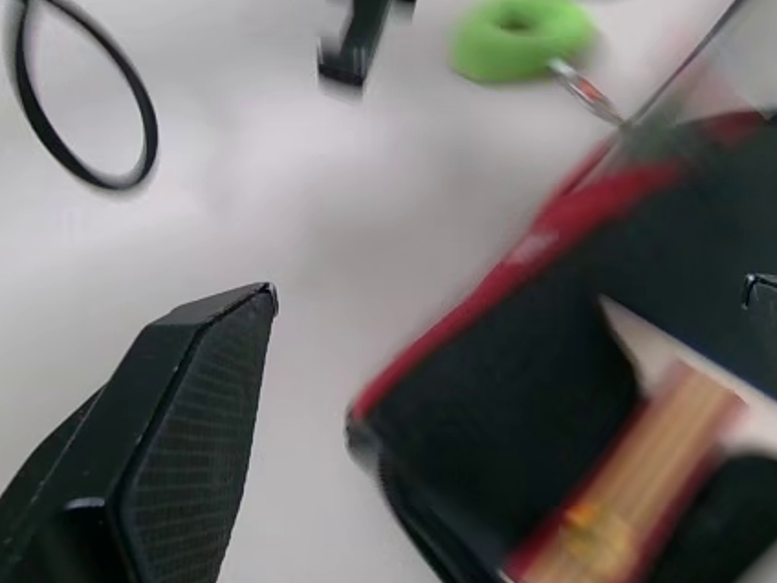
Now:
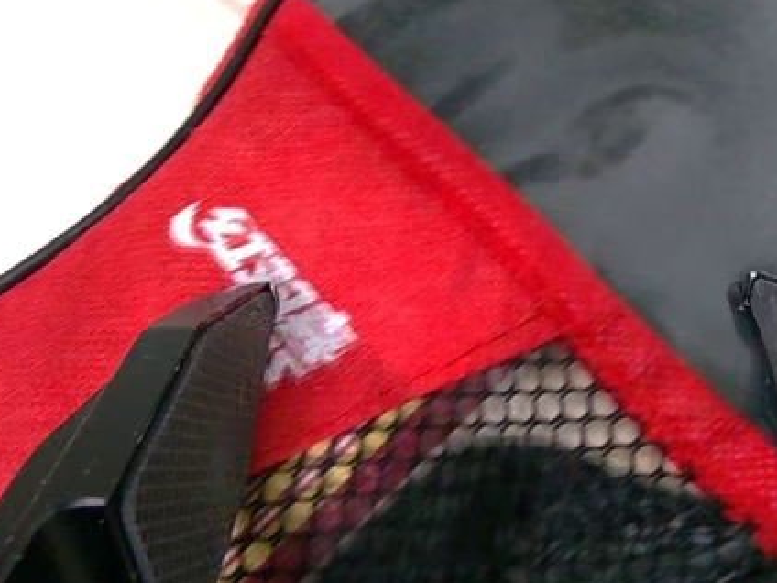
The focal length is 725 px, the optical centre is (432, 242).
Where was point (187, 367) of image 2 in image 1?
on the gripper
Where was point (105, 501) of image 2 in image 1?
on the gripper
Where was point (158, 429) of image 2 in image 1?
on the gripper
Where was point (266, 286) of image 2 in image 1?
on the gripper
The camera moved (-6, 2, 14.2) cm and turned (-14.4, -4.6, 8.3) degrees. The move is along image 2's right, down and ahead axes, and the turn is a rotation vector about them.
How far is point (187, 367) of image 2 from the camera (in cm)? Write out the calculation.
In image 1: it moves with the camera, so can't triangulate
Depth by eye ≈ 7.3 cm
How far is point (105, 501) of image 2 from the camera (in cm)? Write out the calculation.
In image 1: it moves with the camera, so can't triangulate
Depth by eye ≈ 5.8 cm
